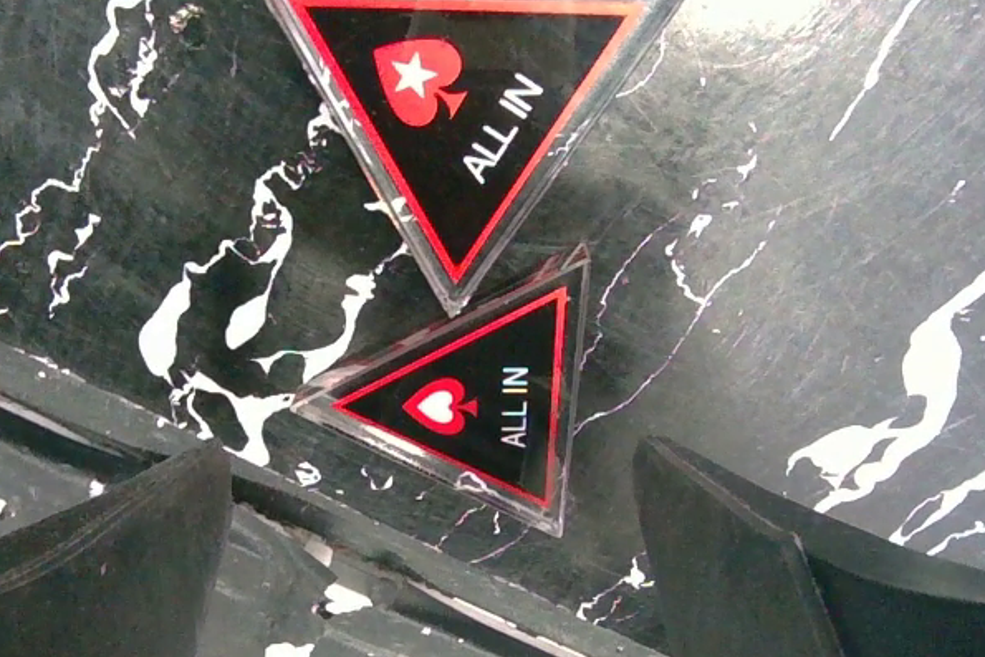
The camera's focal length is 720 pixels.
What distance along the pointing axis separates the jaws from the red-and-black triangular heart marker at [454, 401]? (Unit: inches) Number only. 0.5
